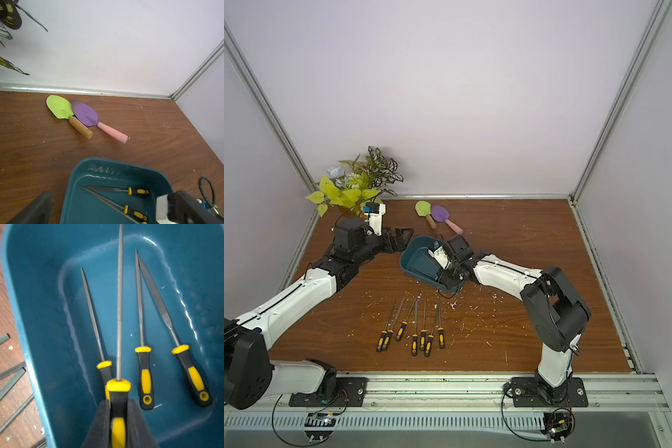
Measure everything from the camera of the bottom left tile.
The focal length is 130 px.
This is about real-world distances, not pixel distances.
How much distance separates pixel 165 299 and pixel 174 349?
0.185 feet

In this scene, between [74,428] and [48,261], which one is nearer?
[74,428]

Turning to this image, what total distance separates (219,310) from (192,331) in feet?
0.117

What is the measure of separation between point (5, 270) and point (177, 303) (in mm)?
167

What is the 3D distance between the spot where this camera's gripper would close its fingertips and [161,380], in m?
0.072

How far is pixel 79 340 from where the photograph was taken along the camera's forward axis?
0.499 feet

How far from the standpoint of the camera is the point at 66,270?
15.4cm

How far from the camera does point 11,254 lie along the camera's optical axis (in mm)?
95

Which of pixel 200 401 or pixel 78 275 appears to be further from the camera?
pixel 78 275

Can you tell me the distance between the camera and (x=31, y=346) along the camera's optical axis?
8.5 centimetres

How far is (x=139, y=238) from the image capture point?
0.510 feet

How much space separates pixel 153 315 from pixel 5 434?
216mm

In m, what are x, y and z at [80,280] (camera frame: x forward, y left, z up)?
(0.162, 0.041, 0.066)

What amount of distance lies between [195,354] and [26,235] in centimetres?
19.4

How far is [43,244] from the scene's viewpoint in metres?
0.120

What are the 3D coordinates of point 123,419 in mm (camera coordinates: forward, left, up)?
(77, -7, -48)

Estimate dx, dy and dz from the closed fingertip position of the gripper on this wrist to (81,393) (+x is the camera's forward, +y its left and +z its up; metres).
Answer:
(0.037, 0.035, -0.005)

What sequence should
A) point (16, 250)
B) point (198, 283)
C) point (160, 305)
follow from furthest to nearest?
point (160, 305)
point (198, 283)
point (16, 250)

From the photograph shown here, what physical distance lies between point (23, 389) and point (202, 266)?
0.742ft

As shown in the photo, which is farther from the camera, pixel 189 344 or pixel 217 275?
pixel 189 344

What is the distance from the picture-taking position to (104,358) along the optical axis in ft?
0.487

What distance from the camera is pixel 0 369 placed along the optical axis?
0.501 ft

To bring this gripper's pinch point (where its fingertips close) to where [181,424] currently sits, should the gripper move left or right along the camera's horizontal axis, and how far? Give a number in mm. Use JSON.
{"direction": "right", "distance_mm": 70}

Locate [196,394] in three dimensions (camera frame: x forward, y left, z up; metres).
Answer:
(0.129, -0.086, -0.055)

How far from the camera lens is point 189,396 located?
0.140m

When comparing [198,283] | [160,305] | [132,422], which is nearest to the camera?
[132,422]

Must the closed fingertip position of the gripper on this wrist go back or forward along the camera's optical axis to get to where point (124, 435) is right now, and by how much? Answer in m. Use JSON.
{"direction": "back", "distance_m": 0.024}
